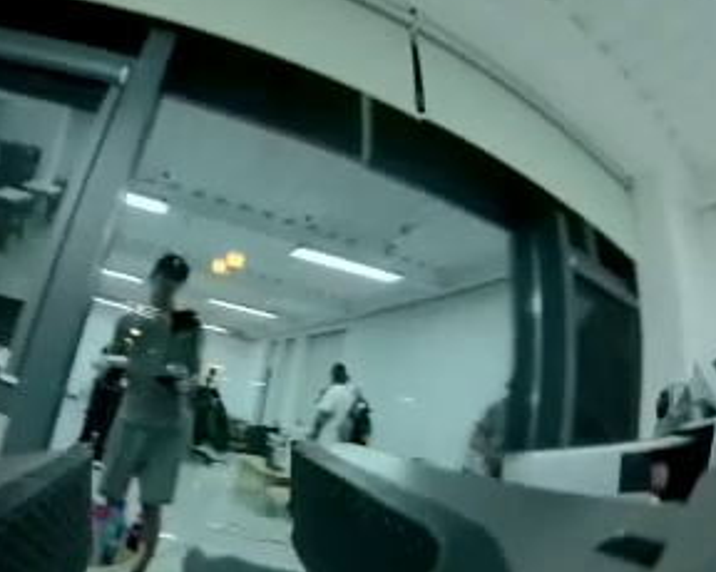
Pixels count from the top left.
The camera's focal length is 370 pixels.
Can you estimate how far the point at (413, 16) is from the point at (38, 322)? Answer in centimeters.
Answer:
The 3D distance between the point at (38, 322) and the point at (413, 16) comes to 160.5 centimeters.
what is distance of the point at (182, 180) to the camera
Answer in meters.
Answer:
The camera sees the point at (182, 180) at a depth of 3.085 meters.
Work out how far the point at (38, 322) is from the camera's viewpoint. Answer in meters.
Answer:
Relative to the camera, the point at (38, 322) sits at a depth of 0.515 meters.
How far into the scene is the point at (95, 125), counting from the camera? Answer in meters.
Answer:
The point at (95, 125) has a depth from the camera of 0.666 meters.
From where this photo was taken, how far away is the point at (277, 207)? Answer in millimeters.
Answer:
Looking through the camera, the point at (277, 207) is about 3539 millimeters away.
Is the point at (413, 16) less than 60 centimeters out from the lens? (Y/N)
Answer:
N
